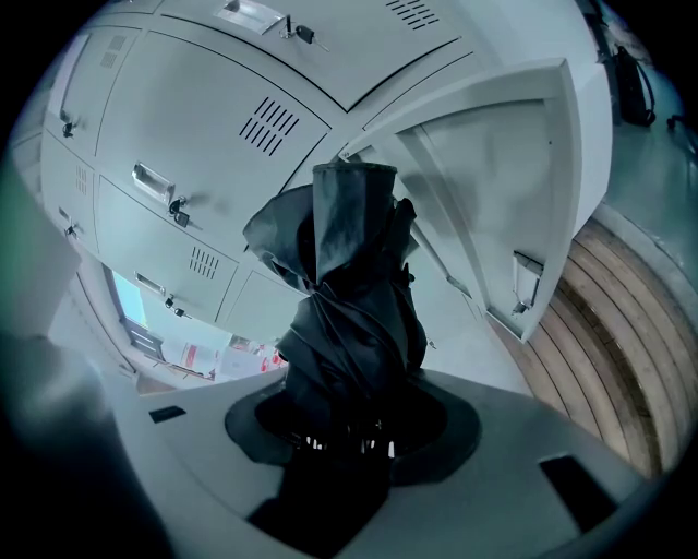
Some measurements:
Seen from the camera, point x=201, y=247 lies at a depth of 272 millimeters.
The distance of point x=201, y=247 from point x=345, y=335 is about 378 millimeters.
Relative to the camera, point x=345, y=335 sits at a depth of 86 millimeters.
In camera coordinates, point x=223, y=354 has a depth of 1158 millimeters.
